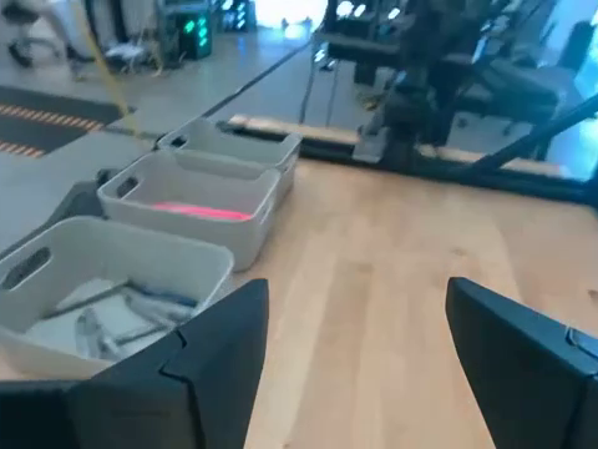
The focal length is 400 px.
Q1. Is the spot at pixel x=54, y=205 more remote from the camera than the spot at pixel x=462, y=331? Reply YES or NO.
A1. YES.

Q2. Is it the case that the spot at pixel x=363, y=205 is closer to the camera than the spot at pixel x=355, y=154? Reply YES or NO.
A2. YES.

